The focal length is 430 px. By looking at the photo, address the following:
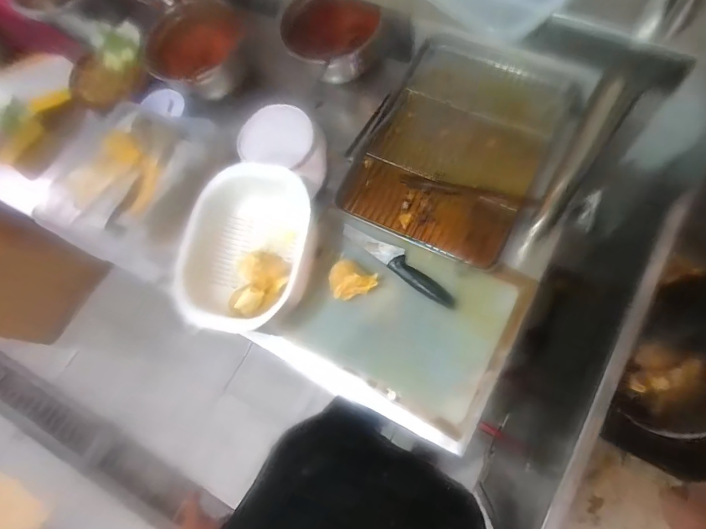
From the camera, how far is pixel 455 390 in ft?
2.06

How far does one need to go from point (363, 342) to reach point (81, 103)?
2.598 feet

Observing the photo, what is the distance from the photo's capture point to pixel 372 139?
776 millimetres

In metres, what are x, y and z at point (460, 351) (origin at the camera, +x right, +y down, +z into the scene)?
(0.166, 0.133, 0.641)

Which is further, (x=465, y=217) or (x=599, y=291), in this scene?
(x=599, y=291)

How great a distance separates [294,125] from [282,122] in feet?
0.08

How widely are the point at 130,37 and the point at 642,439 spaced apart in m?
1.24

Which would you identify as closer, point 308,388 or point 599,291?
point 599,291

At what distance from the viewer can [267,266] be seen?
0.68 metres

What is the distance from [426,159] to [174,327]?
4.719ft

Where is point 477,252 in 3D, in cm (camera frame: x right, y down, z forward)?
(20.1, -2.0, 66.9)

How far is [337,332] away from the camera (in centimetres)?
67.6

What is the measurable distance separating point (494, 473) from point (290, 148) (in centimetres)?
96.8

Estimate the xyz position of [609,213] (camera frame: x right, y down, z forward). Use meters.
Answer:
(0.683, -0.135, 1.069)

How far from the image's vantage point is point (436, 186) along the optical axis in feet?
2.41

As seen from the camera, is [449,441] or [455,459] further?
[455,459]

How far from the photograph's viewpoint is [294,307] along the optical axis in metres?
0.69

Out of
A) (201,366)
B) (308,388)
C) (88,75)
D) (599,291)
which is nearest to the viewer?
(88,75)

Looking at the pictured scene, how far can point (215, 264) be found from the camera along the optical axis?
27.34 inches

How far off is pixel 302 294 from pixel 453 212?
284 mm

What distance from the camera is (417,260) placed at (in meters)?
0.69

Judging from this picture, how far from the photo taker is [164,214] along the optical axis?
0.74 meters

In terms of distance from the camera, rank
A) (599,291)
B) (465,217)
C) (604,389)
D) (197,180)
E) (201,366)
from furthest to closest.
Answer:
(201,366), (599,291), (197,180), (465,217), (604,389)
